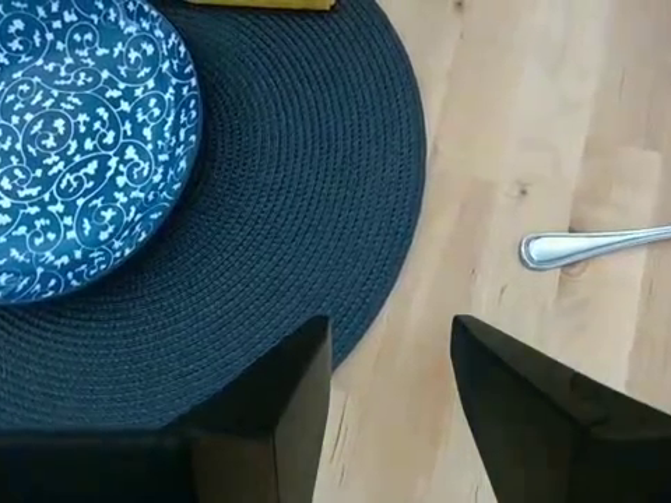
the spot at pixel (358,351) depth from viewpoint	9.8 inches.
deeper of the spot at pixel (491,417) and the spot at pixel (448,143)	The spot at pixel (448,143).
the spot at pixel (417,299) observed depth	9.9 inches.
